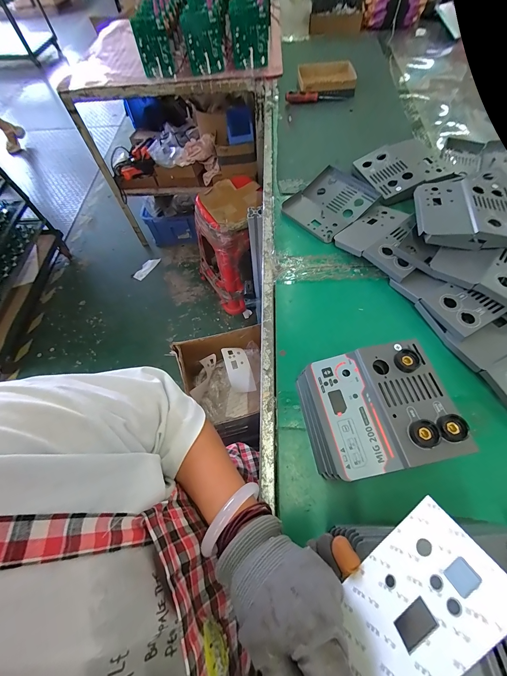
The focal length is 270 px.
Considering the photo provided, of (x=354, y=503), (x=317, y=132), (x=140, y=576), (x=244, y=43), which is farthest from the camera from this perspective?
(x=244, y=43)

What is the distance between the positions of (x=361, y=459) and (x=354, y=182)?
24.39 inches

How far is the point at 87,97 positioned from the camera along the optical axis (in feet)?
3.43

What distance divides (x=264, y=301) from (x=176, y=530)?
0.39 meters

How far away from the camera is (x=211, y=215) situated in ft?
3.53

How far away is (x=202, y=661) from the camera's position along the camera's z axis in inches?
7.04

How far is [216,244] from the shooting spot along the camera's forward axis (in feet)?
3.78

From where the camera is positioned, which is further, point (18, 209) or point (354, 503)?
point (18, 209)

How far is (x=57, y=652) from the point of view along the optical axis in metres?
0.14

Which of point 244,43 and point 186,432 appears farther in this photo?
point 244,43

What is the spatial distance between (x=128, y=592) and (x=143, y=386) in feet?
0.55

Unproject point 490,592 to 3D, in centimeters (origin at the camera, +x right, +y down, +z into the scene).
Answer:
(13.0, 13.9, 14.8)

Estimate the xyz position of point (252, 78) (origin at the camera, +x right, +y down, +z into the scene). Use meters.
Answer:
(-0.003, -0.956, 0.993)

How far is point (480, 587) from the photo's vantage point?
0.15 m

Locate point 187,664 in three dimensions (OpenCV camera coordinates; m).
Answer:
(-0.040, 0.201, 0.166)

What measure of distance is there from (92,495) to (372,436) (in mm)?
297

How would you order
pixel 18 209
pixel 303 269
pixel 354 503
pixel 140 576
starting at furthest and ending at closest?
pixel 18 209
pixel 303 269
pixel 354 503
pixel 140 576

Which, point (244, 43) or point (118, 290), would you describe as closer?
point (244, 43)

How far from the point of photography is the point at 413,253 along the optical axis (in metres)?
0.51

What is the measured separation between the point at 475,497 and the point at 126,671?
1.361 feet

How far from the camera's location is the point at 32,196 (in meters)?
1.79

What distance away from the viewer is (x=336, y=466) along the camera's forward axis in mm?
331

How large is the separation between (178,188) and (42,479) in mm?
1484
